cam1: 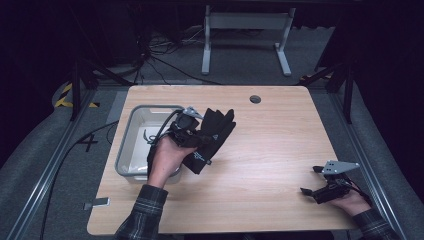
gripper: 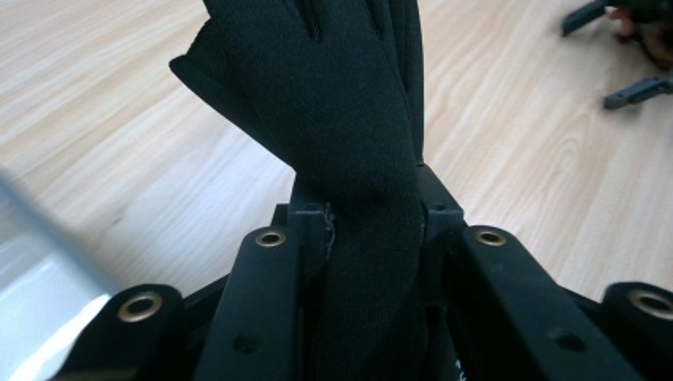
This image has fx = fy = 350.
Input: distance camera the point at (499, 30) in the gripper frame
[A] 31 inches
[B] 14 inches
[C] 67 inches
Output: B
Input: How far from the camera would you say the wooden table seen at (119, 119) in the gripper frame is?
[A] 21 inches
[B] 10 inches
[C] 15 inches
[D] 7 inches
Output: B
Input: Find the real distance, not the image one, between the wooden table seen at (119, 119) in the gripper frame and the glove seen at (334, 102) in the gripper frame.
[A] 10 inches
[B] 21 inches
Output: A
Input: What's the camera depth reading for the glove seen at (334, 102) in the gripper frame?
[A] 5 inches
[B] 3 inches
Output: B
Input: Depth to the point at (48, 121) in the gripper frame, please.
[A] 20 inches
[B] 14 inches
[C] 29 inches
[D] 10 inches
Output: D
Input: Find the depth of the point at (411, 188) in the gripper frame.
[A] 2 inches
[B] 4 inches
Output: B
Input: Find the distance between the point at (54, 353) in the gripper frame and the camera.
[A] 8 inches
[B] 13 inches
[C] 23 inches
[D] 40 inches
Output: A
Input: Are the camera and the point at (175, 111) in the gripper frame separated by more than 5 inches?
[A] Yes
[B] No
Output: A
